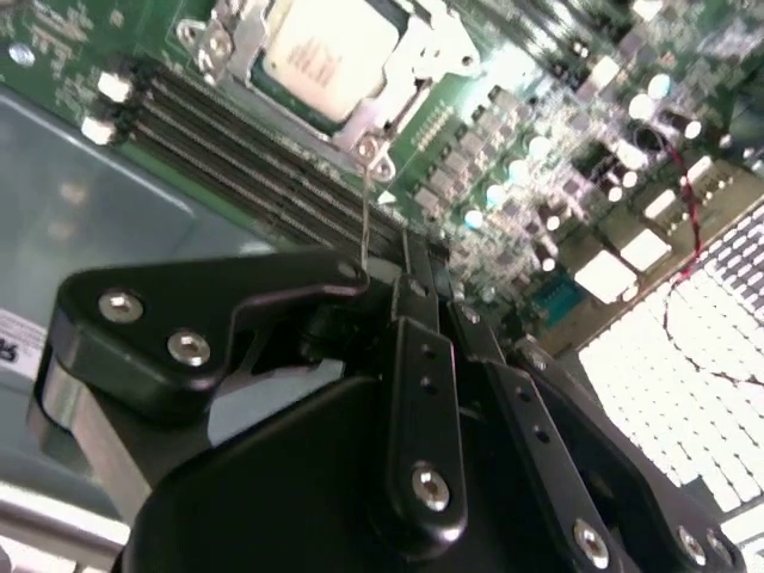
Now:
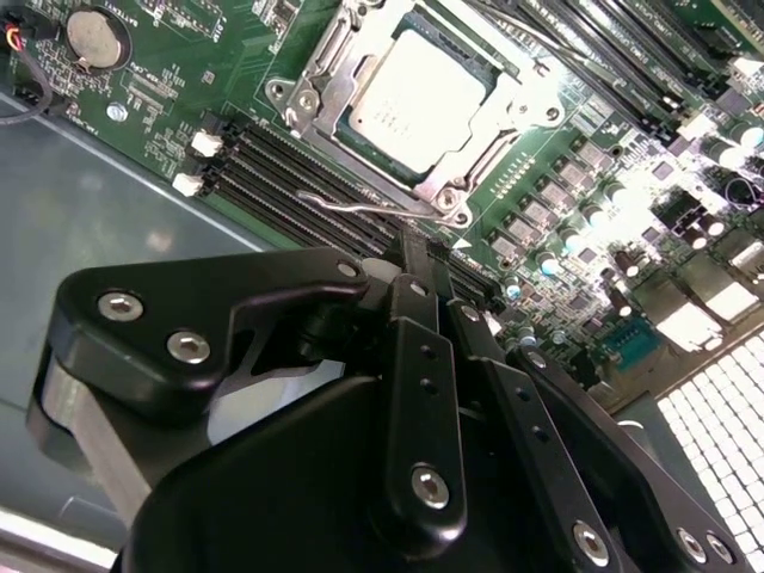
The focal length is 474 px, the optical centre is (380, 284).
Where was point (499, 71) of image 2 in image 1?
[409, 14]
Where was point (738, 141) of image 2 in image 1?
[646, 89]
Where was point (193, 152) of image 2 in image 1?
[102, 96]
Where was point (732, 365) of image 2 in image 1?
[645, 312]
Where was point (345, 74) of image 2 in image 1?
[256, 15]
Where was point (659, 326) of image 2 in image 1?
[577, 277]
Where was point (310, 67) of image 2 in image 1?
[220, 7]
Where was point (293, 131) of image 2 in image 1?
[207, 77]
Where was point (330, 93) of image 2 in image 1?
[241, 35]
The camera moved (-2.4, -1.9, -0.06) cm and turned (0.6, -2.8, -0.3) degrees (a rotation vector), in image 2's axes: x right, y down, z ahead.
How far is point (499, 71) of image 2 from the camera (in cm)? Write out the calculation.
In image 1: (409, 14)
Lens distortion: small
With the camera's turn undone = (409, 14) rotated by (-0.6, 2.8, 0.3) degrees = (434, 20)
Parallax in x = 434 - 499 = -65 px
Pixels from centre = 434 - 380 = 54 px
Depth = (focal length * move right - pixels from centre * move ahead) / parallax = (474 * (-2.4) - 54 * (-0.06)) / (-65) = (-1137.6 - (-3.24)) / (-65) = -1134.36 / (-65) = 17.5 cm
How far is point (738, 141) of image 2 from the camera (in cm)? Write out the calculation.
In image 1: (646, 89)
Lens distortion: small
With the camera's turn undone = (646, 89) rotated by (-0.6, 2.8, 0.3) degrees = (677, 91)
Parallax in x = 677 - 738 = -61 px
Pixels from centre = 677 - 380 = 297 px
Depth = (focal length * move right - pixels from centre * move ahead) / parallax = (474 * (-2.4) - 297 * (-0.06)) / (-61) = (-1137.6 - (-17.82)) / (-61) = -1119.78 / (-61) = 18.4 cm
